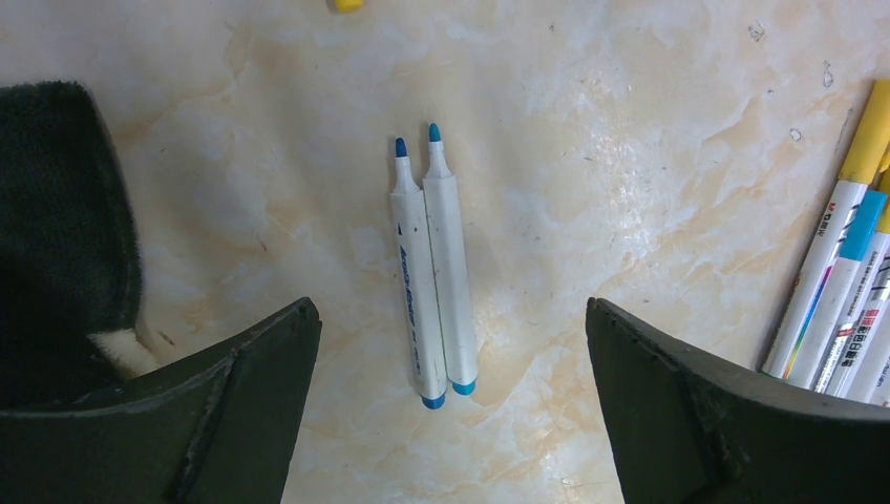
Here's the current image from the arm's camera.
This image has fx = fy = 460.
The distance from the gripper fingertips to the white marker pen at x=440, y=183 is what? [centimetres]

Approx. 4.9 centimetres

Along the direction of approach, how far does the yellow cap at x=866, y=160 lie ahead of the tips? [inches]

Approx. 2.7 inches

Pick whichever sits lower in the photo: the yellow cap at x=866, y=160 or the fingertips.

The fingertips

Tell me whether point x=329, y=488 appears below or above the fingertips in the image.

Below

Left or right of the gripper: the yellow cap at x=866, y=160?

Right

